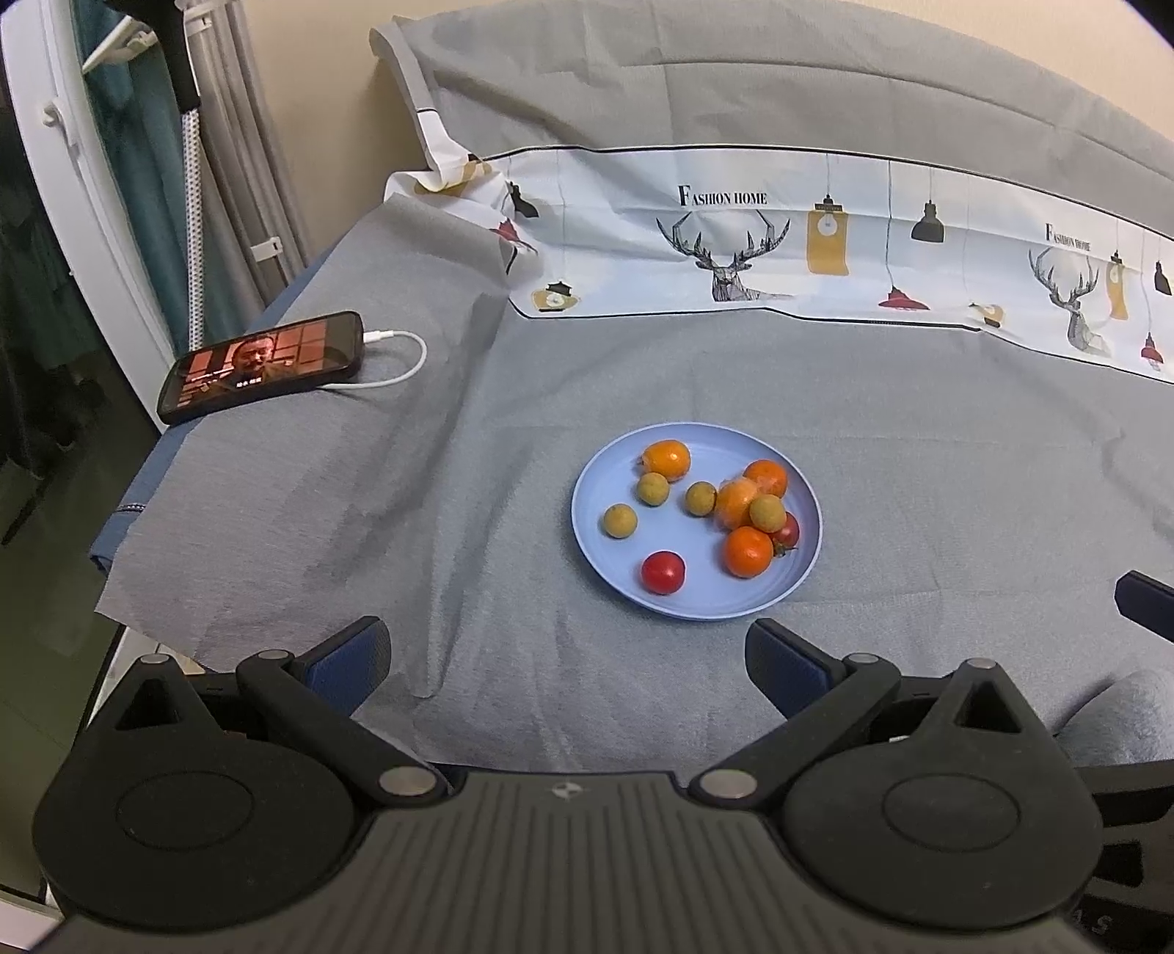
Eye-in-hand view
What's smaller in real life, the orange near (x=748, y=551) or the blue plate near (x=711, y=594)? orange
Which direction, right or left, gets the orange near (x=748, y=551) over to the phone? left
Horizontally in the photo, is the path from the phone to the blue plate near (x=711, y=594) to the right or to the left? right
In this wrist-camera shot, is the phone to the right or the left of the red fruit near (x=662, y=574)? left
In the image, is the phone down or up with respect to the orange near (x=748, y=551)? up
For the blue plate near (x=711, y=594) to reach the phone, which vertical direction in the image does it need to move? up
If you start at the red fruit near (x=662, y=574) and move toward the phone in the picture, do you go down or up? up
